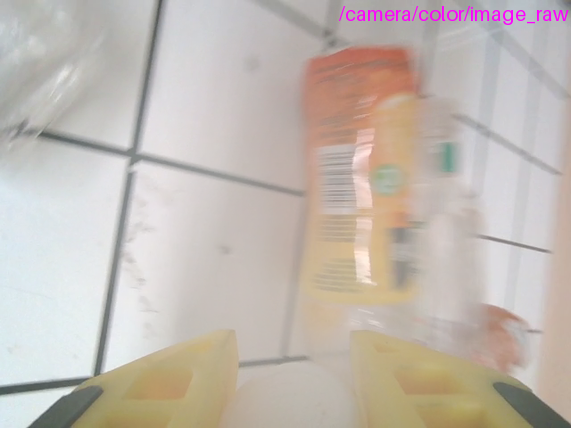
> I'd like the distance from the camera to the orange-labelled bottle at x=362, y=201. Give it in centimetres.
16.7 centimetres.
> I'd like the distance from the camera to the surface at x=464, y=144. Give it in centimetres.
31.6 centimetres.
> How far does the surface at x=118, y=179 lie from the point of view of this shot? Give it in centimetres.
15.4 centimetres.
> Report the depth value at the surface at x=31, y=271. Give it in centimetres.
13.7 centimetres.
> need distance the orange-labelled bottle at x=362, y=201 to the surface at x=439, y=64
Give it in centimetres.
19.1 centimetres.
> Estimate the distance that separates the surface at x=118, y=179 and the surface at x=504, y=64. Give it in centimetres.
38.1 centimetres.
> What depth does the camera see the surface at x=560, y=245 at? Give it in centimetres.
45.7 centimetres.
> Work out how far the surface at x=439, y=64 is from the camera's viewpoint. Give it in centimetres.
28.7 centimetres.
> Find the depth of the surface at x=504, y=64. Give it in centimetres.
35.2 centimetres.
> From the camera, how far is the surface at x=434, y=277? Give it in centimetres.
20.8 centimetres.
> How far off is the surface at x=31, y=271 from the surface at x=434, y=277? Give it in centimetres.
20.1 centimetres.
